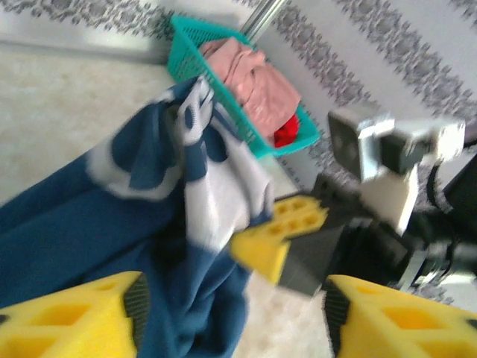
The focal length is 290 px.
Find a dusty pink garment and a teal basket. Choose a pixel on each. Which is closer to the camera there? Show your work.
Dusty pink garment: pixel (269, 98), depth ≈ 70.8 cm
Teal basket: pixel (188, 63), depth ≈ 58.1 cm
Depths: 58.1 < 70.8
Closer to the camera: teal basket
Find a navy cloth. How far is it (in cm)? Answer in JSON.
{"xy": [109, 214], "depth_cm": 17.6}
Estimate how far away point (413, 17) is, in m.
0.569
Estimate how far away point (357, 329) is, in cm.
7.1
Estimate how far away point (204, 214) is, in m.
0.161
